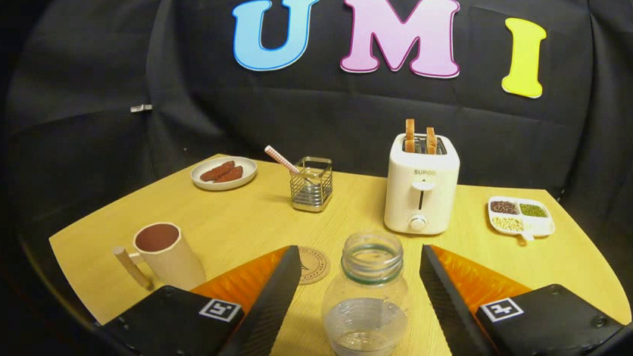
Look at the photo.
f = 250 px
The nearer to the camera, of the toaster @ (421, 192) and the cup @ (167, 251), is the cup.
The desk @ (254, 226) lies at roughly forty-eight centimetres from the camera.
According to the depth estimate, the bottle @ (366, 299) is fourteen centimetres from the camera.
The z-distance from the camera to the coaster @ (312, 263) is thirty-seven centimetres.
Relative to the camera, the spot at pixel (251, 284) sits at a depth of eleven centimetres.
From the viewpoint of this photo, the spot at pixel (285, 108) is seventy-five centimetres away.
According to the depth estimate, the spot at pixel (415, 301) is twenty-eight centimetres from the camera.
